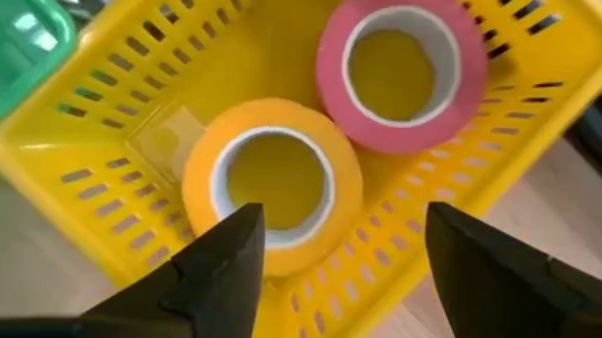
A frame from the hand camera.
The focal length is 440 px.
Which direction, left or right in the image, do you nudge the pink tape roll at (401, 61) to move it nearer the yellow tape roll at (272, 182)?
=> left
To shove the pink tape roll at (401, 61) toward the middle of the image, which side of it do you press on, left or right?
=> right
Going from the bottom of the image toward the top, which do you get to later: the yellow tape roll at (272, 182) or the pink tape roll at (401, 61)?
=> the pink tape roll
